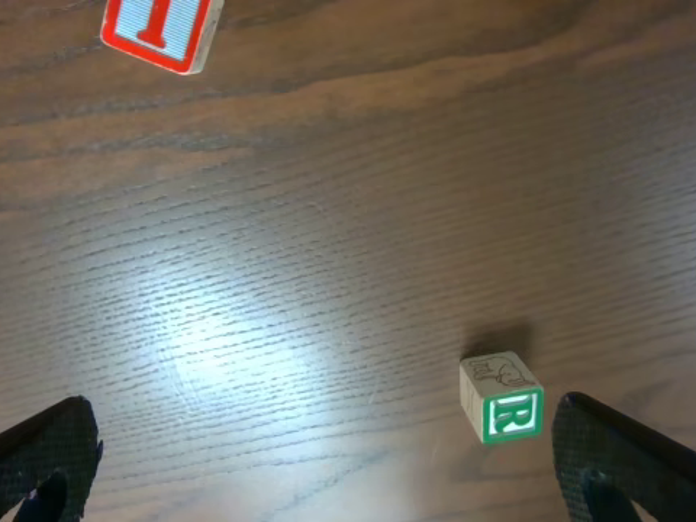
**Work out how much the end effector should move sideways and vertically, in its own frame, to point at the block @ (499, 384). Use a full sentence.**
In the gripper's own frame, pointing the fingers straight at the block @ (499, 384) calls for a shift of 0.088 meters to the right and 0.078 meters down.

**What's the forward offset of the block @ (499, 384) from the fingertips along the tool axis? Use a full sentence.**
The approach-axis offset between the TCP and the block @ (499, 384) is 0.109 meters.

